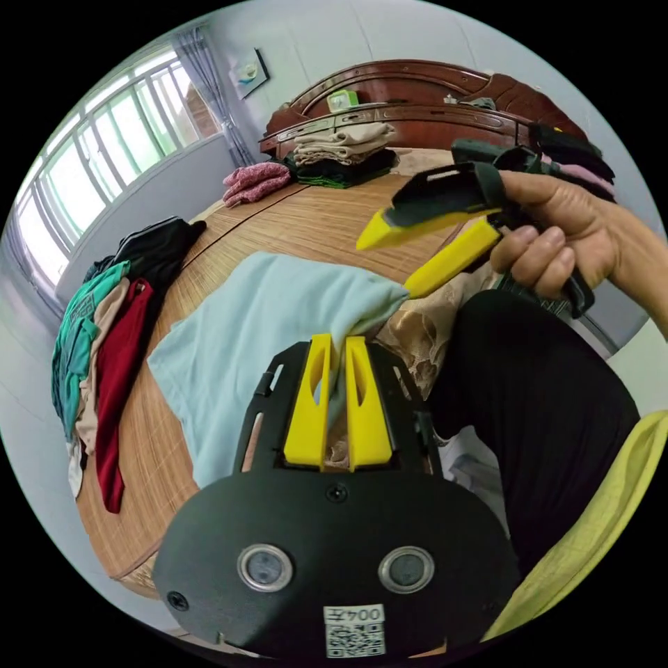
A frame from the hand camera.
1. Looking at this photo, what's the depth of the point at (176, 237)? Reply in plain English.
It's about 615mm away.
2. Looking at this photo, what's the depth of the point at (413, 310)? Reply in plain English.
It's about 272mm away.
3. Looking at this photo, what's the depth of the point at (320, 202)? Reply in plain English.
It's about 590mm away.
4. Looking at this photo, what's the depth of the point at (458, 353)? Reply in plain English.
It's about 275mm away.
